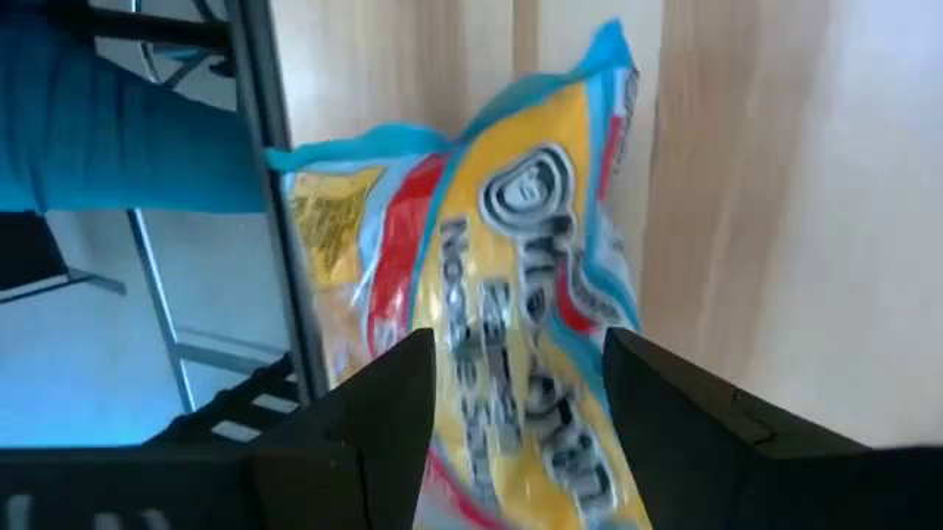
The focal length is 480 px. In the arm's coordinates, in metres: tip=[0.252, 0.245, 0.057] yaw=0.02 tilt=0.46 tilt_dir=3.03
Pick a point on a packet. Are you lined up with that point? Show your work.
Packet: at (460, 234)
Spot straight below the gripper: (522, 350)
Offset right in the image ≈ -0.017 m
Offset up in the image ≈ 0.024 m
Image right, in the arm's axes = (cos(yaw), sin(yaw)) = (cos(0.02), sin(0.02)) = (1.000, 0.020)
Image up, in the arm's axes = (-sin(yaw), cos(yaw)) = (-0.020, 1.000)
Move = offset right · image right + offset up · image up = -0.017 · (1.000, 0.020) + 0.024 · (-0.020, 1.000) = (-0.017, 0.024) m
Goal = tip + move = (0.252, 0.245) + (-0.017, 0.024) = (0.235, 0.269) m
Distance to move = √((-0.017)² + 0.024²) = 0.029 m
Lined up (within 0.02 m)? 0.029 ≥ 0.02, so no
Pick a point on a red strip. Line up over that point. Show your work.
Red strip: at (407, 211)
Spot straight below the gripper: (522, 350)
Offset right in the image ≈ -0.034 m
Offset up in the image ≈ 0.028 m
Image right, in the arm's axes = (cos(yaw), sin(yaw)) = (cos(0.02), sin(0.02)) = (1.000, 0.020)
Image up, in the arm's axes = (-sin(yaw), cos(yaw)) = (-0.020, 1.000)
Move = offset right · image right + offset up · image up = -0.034 · (1.000, 0.020) + 0.028 · (-0.020, 1.000) = (-0.035, 0.027) m
Goal = tip + move = (0.252, 0.245) + (-0.035, 0.027) = (0.217, 0.272) m
Distance to move = √((-0.035)² + 0.027²) = 0.044 m
Lined up to begin with (within 0.02 m)? 0.044 ≥ 0.02, so no
